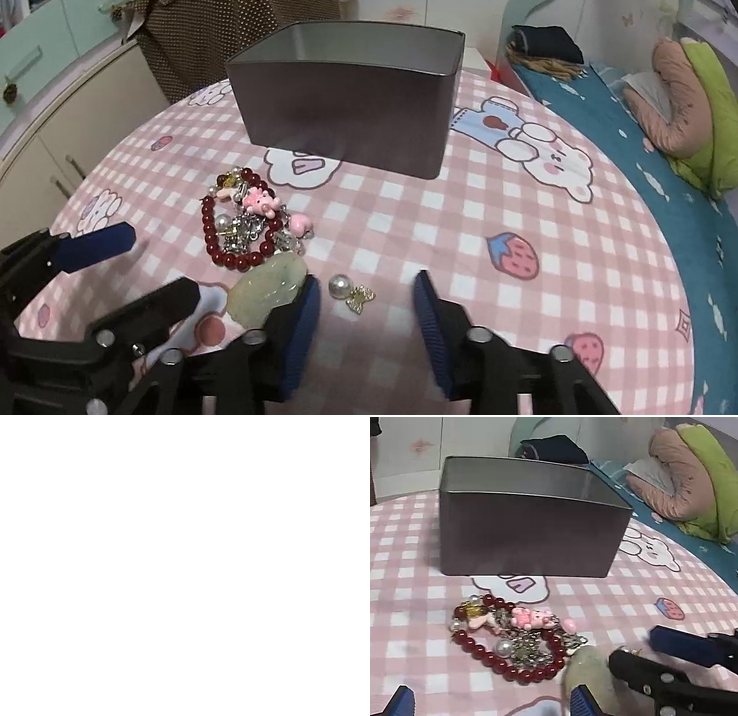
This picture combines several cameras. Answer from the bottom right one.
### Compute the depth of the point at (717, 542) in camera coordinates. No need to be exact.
136cm.

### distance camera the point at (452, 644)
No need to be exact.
15cm.

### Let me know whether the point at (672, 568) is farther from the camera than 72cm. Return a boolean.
False

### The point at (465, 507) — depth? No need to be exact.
17cm.

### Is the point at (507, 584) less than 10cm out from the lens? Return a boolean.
False

